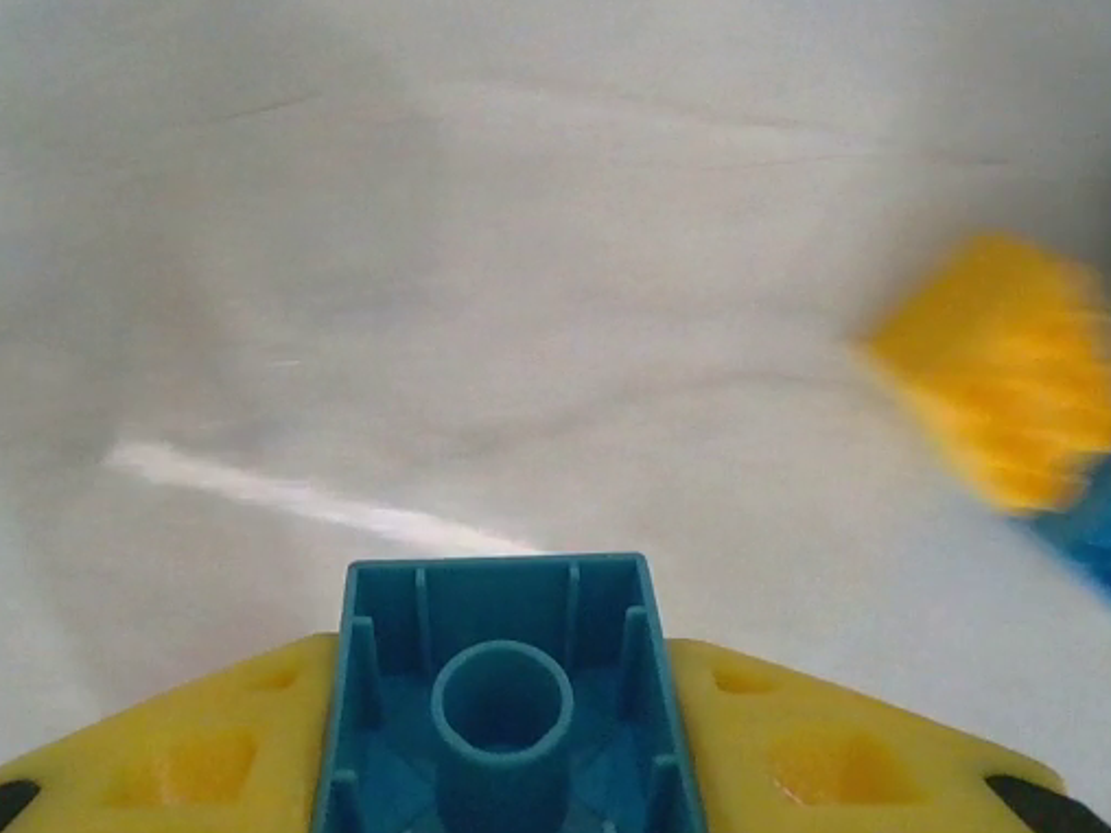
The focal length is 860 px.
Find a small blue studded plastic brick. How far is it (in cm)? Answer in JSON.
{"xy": [497, 775], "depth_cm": 7.3}
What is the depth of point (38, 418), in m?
0.12
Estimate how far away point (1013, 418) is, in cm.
15.2
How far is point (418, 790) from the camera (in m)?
0.08
